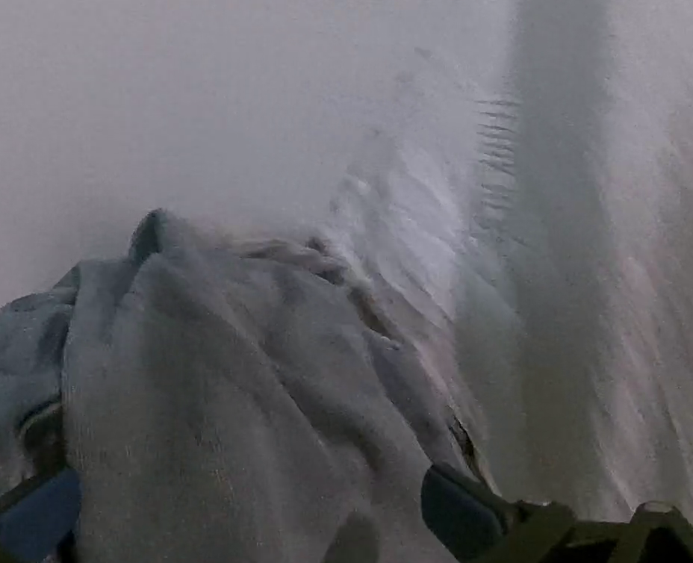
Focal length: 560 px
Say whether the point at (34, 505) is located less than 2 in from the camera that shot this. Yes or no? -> No.
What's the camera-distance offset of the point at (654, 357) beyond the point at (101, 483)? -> Around 8.1 in.
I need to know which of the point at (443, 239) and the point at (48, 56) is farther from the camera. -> The point at (443, 239).
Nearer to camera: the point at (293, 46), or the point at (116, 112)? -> The point at (116, 112).
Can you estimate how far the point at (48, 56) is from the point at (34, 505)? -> Around 7.0 in.
